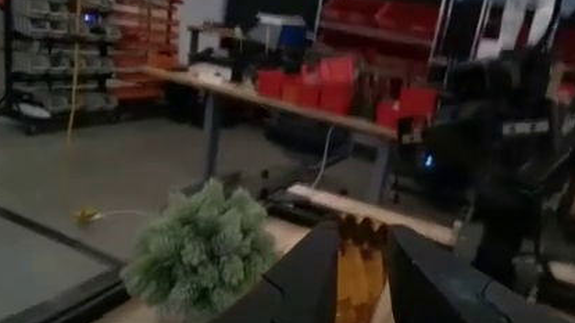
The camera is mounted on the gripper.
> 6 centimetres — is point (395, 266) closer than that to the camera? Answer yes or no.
no
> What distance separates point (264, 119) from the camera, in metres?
3.761 metres
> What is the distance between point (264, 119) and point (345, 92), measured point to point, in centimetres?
164.2 centimetres
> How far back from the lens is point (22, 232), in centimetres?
228.1 centimetres
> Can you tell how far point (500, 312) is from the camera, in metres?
0.061 metres
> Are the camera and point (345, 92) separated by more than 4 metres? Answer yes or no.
no
